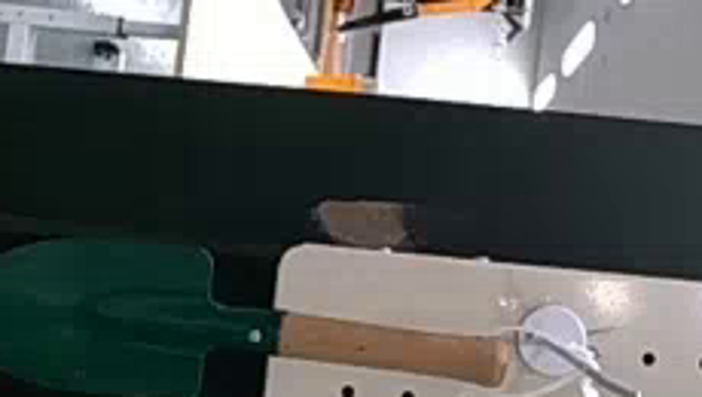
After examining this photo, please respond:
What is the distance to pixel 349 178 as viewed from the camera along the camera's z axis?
0.39 m

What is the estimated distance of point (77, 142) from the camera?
413mm

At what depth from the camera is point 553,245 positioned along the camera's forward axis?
36.8 cm

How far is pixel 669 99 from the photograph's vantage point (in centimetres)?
320.2

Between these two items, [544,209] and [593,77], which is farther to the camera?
[593,77]

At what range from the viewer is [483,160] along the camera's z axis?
381mm

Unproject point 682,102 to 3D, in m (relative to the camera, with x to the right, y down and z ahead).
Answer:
(1.635, -0.480, 3.085)

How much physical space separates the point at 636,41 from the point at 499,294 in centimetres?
370.8

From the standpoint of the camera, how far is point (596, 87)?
3955 millimetres

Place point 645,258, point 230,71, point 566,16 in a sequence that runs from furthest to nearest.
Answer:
1. point 566,16
2. point 230,71
3. point 645,258

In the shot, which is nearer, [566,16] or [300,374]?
[300,374]

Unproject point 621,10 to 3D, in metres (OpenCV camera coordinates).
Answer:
(1.616, -1.128, 3.795)

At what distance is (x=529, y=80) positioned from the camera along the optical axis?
4.96 metres

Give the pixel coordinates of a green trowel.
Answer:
[96,319]

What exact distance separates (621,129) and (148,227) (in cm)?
28.3

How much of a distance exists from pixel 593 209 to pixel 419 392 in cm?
14.9

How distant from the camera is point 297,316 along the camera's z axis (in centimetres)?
27.3

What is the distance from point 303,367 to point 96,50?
5.901 feet
